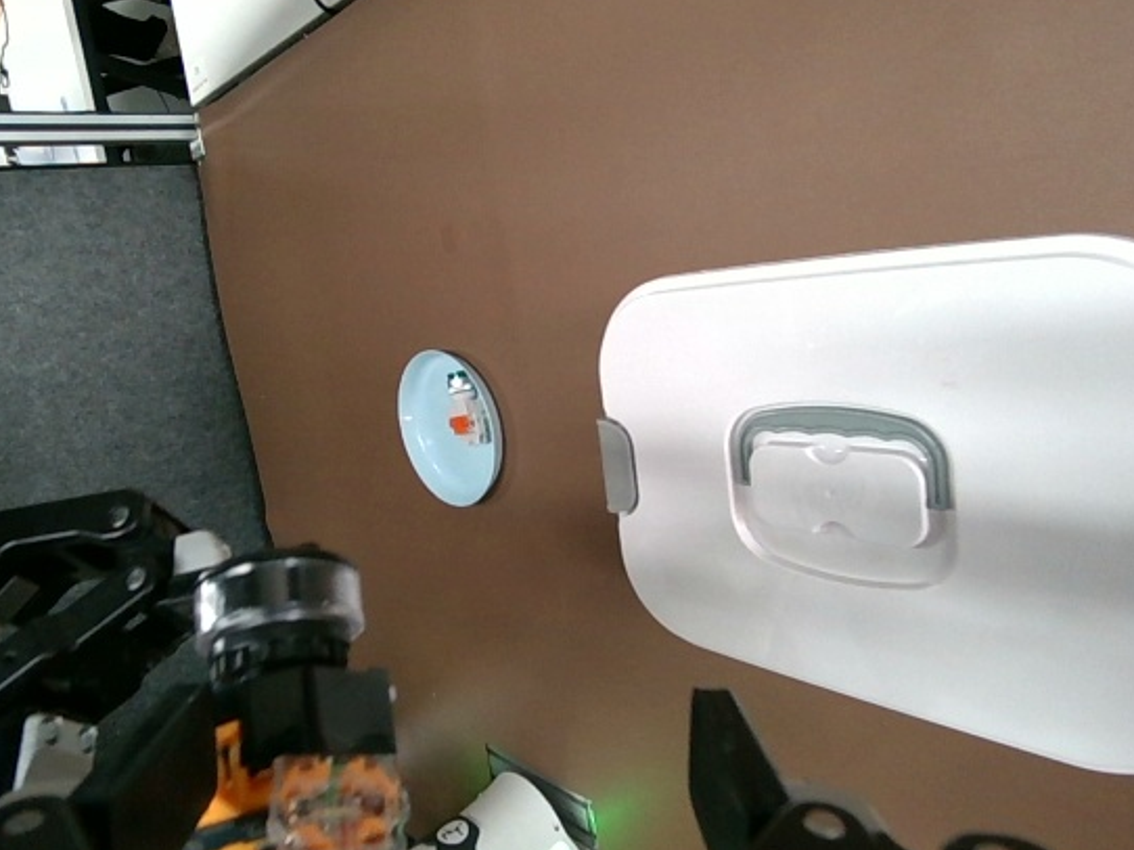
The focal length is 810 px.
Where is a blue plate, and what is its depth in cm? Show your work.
Position in the image: (448, 409)
Edge pixels: (425, 353), (475, 504)
Size in the image = √((475 − 425)² + (504 − 353)²) = 159 px
Physical size ≈ 18.3 cm
Distance from the camera = focal length × physical size / size in the image = 810 × 18.3 / 159 = 93.2 cm
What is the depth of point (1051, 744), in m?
0.37
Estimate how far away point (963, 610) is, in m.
0.39
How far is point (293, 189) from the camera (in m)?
1.13
